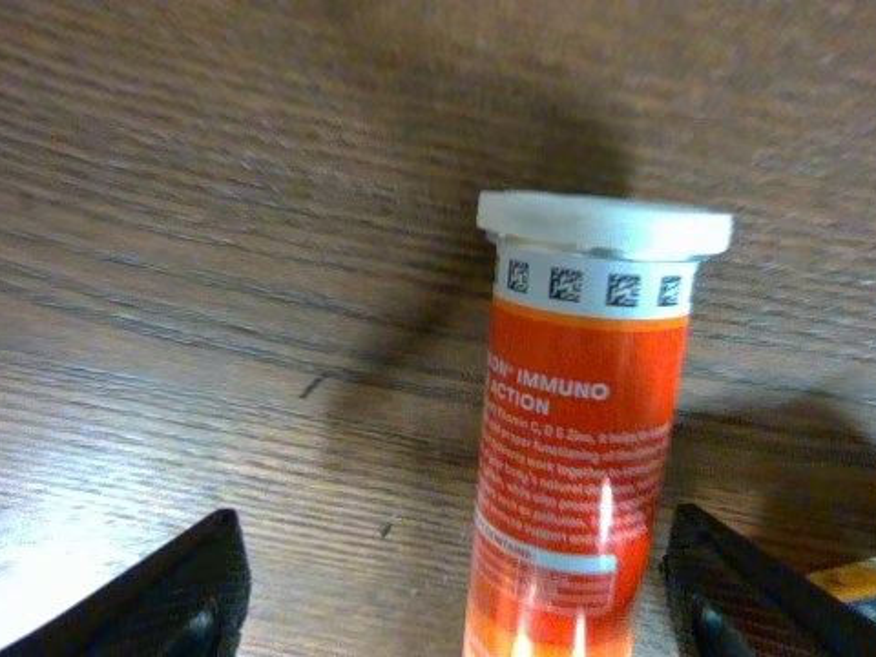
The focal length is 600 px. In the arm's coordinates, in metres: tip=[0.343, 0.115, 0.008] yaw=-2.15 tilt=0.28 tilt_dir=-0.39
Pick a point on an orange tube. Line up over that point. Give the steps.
Orange tube: pixel (579, 477)
Where the gripper would land: (457, 537)
Error right in the image ≈ 0.017 m
Error up in the image ≈ 0.017 m
Image right, in the arm's axes = (cos(yaw), sin(yaw)) = (cos(-2.15), sin(-2.15)) = (-0.547, -0.837)
Image up, in the arm's axes = (-sin(yaw), cos(yaw)) = (0.837, -0.547)
Move = error right * image right + error up * image up = 0.017 * (-0.547, -0.837) + 0.017 * (0.837, -0.547) = (0.005, -0.024) m
Target = tip + move = (0.343, 0.115) + (0.005, -0.024) = (0.348, 0.091) m
Distance to move = sqrt(0.005^2 + (-0.024)^2) = 0.025 m
Lined up already (within 0.02 m)? 0.025 >= 0.02, so no
